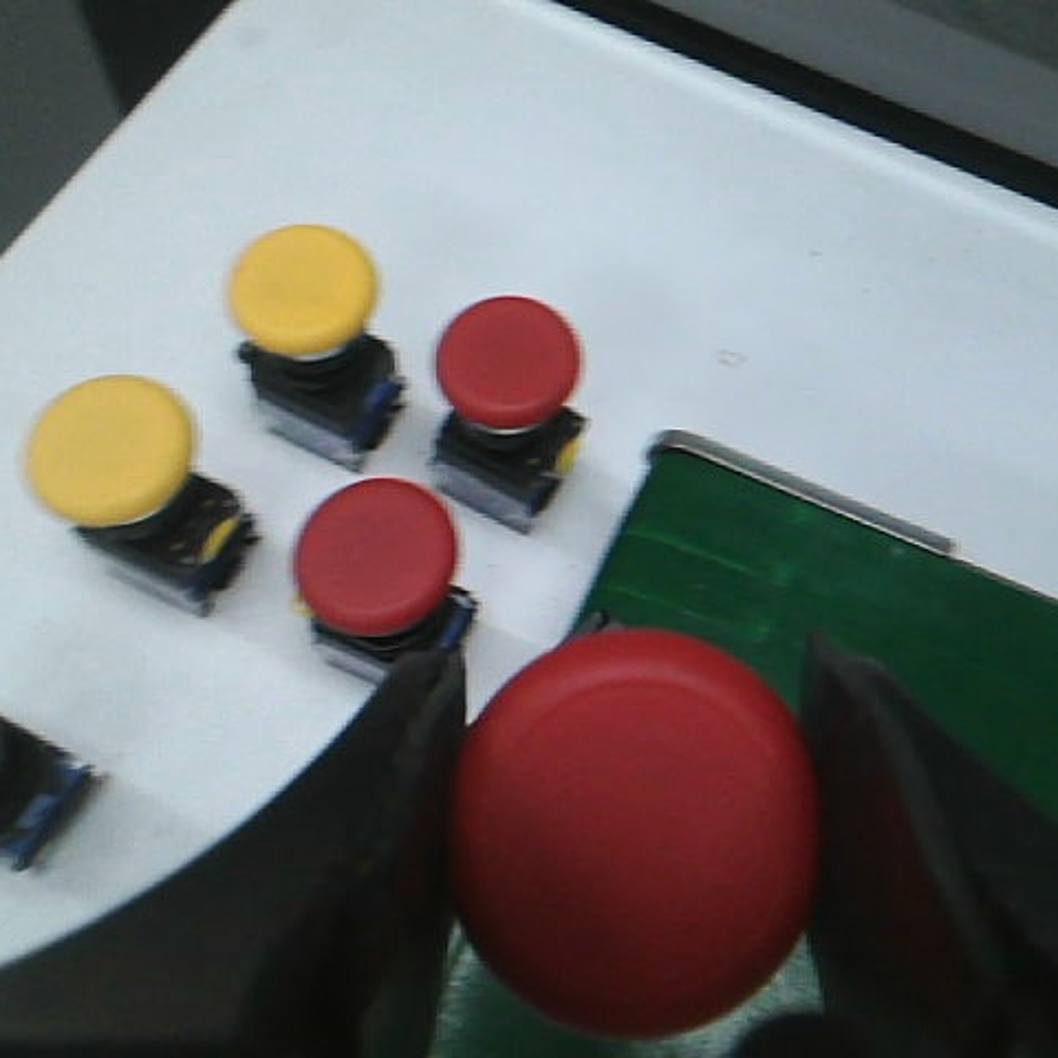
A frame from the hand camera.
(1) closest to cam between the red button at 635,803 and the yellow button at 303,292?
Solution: The red button.
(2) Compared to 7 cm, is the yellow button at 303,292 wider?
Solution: No.
